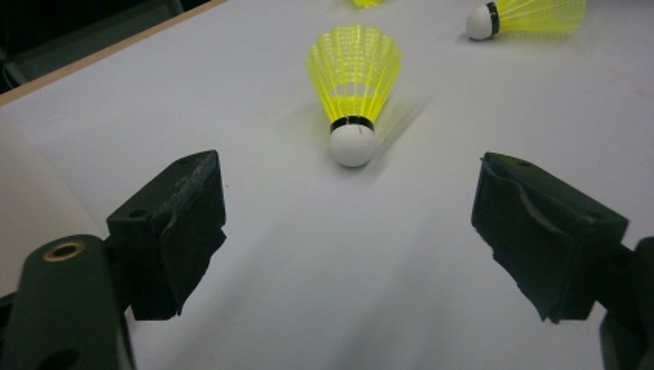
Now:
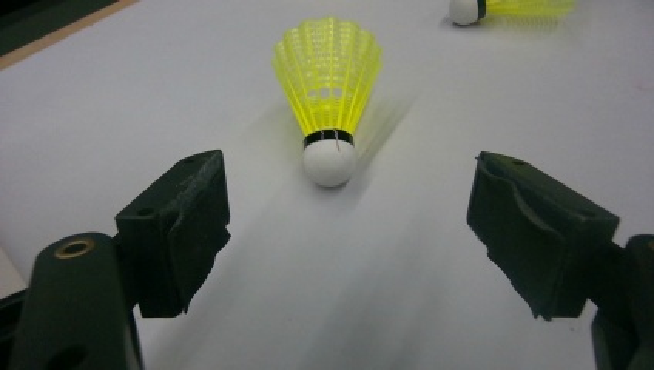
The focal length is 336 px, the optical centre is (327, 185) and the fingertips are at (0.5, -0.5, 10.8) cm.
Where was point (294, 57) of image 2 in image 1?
[325, 57]
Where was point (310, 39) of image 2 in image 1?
[340, 41]
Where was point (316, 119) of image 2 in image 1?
[342, 108]
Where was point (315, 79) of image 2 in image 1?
[342, 75]
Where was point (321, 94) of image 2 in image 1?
[347, 88]
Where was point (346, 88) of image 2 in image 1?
[369, 83]
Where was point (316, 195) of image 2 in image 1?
[339, 174]
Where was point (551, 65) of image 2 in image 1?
[559, 74]
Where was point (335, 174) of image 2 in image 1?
[357, 155]
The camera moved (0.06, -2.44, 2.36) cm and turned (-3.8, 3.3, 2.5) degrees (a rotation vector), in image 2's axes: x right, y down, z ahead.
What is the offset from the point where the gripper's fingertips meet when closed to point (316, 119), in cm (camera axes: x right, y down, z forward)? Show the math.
In image 1: (342, 108)
Lens distortion: small
Corrected for the turn = (342, 108) rotated by (3.8, -3.3, -2.5) degrees = (319, 84)
Parallax in y = 84 - 119 = -35 px
Pixels from centre = 84 - 185 = -101 px
Depth = (focal length * move down - pixels from centre * move ahead) / parallax = (336 * (-2.44) - (-101) * 2.36) / (-35) = (-819.84 - (-238.36)) / (-35) = -581.48 / (-35) = 16.6 cm
Right of the camera = (x - centre x) * depth / focal length = (316 - 327) * 16.6 / 336 = -0.5 cm
Down from the camera = (y - centre y) * depth / focal length = (119 - 185) * 16.6 / 336 = -3.3 cm
Offset = (right, down, depth) - fingertips = (-0.5, -3.3, 16.6) - (0.5, -0.5, 10.8) = (-1.0, -2.8, 5.8) cm
Between the fingers? no
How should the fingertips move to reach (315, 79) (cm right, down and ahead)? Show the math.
In image 1: (342, 75)
Lens distortion: small
Corrected for the turn = (342, 75) rotated by (3.8, -3.3, -2.5) degrees = (317, 50)
Parallax in y = 50 - 79 = -29 px
Pixels from centre = 50 - 185 = -135 px
Depth = (focal length * move down - pixels from centre * move ahead) / parallax = (336 * (-2.44) - (-135) * 2.36) / (-29) = (-819.84 - (-318.6)) / (-29) = -501.24 / (-29) = 17.3 cm
Right of the camera = (x - centre x) * depth / focal length = (315 - 327) * 17.3 / 336 = -0.6 cm
Down from the camera = (y - centre y) * depth / focal length = (79 - 185) * 17.3 / 336 = -5.5 cm
Offset = (right, down, depth) - fingertips = (-0.6, -5.5, 17.3) - (0.5, -0.5, 10.8) = (-1.1, -5.0, 6.5) cm
Between the fingers? no
